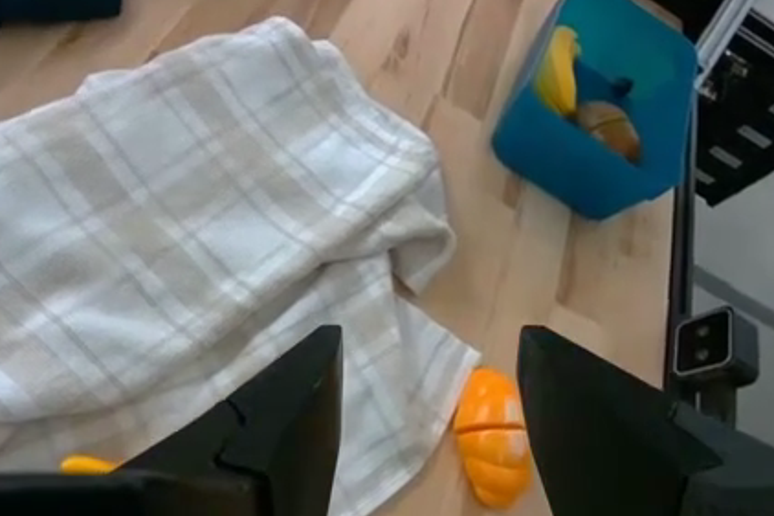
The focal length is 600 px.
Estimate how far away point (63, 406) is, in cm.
24.8
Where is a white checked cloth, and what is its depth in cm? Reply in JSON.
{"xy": [63, 278], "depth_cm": 27.2}
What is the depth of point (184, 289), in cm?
29.7
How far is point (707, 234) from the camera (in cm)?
192.3
